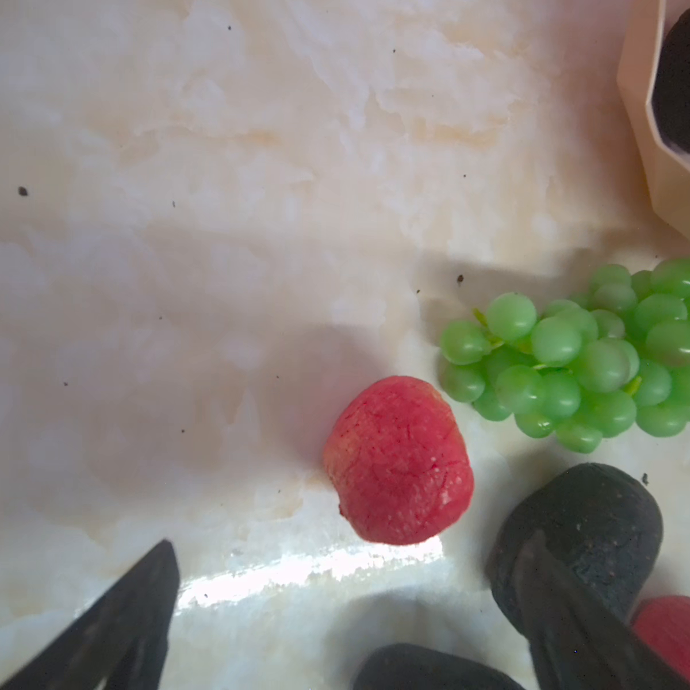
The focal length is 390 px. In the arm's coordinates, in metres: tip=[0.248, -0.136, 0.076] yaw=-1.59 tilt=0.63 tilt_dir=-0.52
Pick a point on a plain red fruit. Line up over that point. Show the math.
Plain red fruit: pixel (394, 449)
Going straight down, the gripper lands at: (285, 489)
Gap right in the picture ≈ 0.027 m
Gap up in the picture ≈ 0.021 m
Picture right, in the arm's axes = (cos(yaw), sin(yaw)) = (cos(-1.59), sin(-1.59)) = (-0.019, -1.000)
Picture up, in the arm's axes = (-sin(yaw), cos(yaw)) = (1.000, -0.019)
Move = gap right * picture right + gap up * picture up = 0.027 * (-0.019, -1.000) + 0.021 * (1.000, -0.019) = (0.020, -0.027) m
Goal = tip + move = (0.248, -0.136) + (0.020, -0.027) = (0.268, -0.163) m
Length of the move = sqrt(0.020^2 + (-0.027)^2) = 0.034 m
Already lined up (within 0.02 m)? 0.034 >= 0.02, so no
